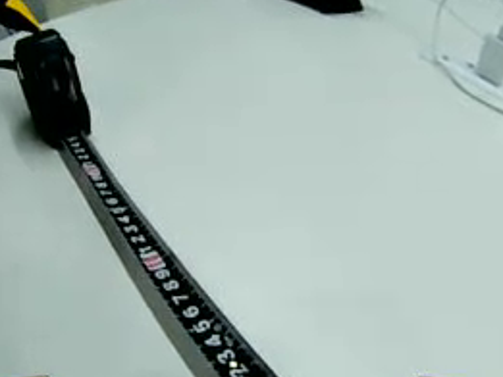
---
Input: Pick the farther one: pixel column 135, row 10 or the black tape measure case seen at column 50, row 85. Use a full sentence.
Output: Checking pixel column 135, row 10 against the black tape measure case seen at column 50, row 85, the farther from the camera turns out to be pixel column 135, row 10.
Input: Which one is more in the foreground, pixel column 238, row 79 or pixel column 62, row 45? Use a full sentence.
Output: Of pixel column 238, row 79 and pixel column 62, row 45, the one in front from the camera's view is pixel column 62, row 45.
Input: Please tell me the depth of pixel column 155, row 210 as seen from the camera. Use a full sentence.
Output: The range from the camera to pixel column 155, row 210 is 25.1 centimeters.
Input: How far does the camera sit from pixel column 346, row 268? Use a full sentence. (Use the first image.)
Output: The camera sees pixel column 346, row 268 at a depth of 22.2 centimeters.
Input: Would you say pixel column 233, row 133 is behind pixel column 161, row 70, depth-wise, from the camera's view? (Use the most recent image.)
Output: no
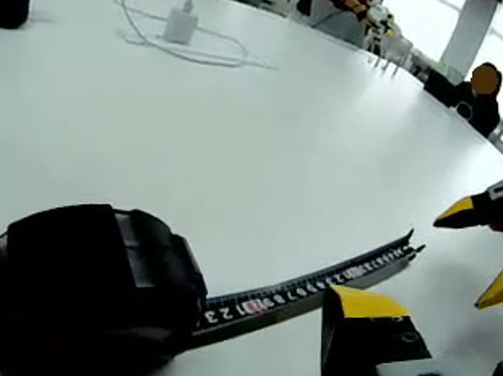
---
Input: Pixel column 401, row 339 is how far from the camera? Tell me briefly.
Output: Pixel column 401, row 339 is at a depth of 8.7 centimeters.
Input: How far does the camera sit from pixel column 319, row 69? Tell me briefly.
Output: The depth of pixel column 319, row 69 is 77.8 centimeters.
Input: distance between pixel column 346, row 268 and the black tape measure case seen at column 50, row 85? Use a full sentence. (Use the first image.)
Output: Between pixel column 346, row 268 and the black tape measure case seen at column 50, row 85, the distance is 25.2 centimeters.
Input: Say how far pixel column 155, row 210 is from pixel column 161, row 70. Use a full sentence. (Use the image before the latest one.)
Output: A string stretched from pixel column 155, row 210 to pixel column 161, row 70 would measure 18.9 centimeters.
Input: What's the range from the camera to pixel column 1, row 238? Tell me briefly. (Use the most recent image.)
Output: The depth of pixel column 1, row 238 is 9.1 centimeters.
